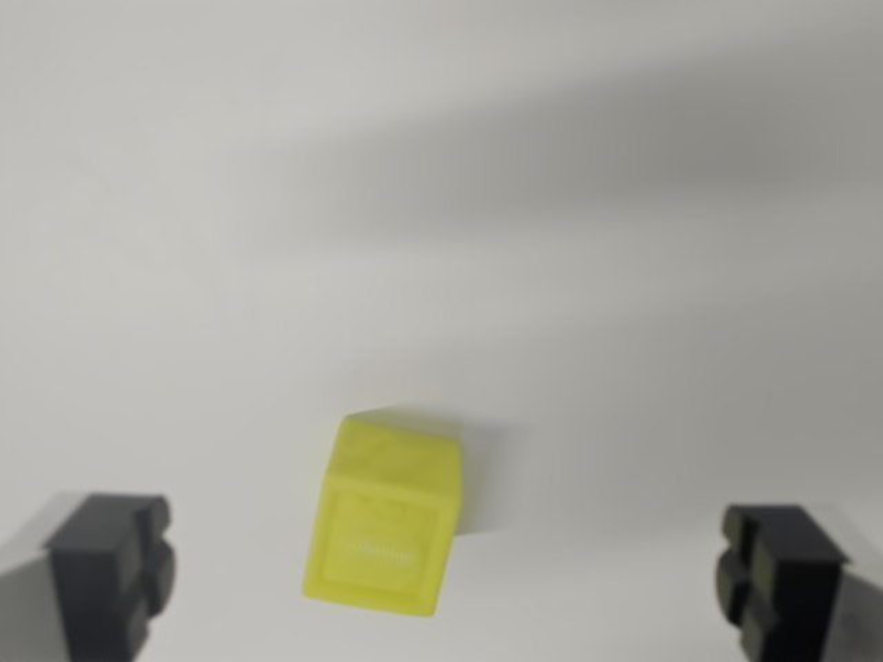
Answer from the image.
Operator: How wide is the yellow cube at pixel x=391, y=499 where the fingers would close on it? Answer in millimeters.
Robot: Around 55 mm
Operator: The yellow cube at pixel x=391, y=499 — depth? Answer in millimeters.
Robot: Around 271 mm
